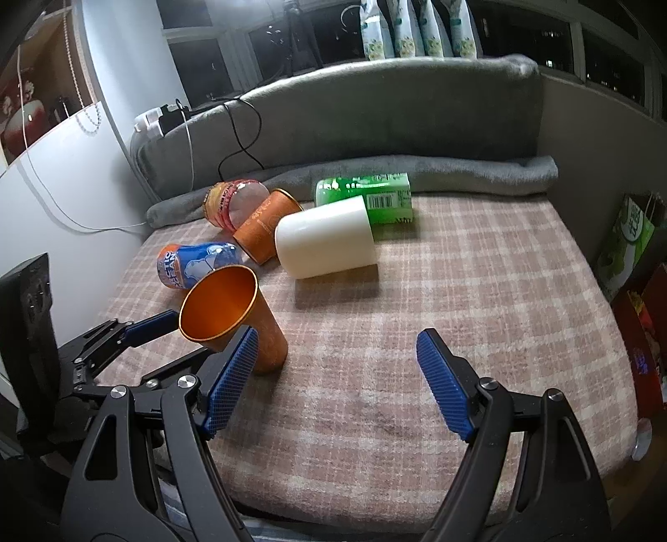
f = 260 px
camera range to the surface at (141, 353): 0.26 m
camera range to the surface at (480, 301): 0.21 m
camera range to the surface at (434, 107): 0.30 m
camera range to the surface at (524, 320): 0.18 m
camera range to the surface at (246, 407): 0.19 m
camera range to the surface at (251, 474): 0.15 m
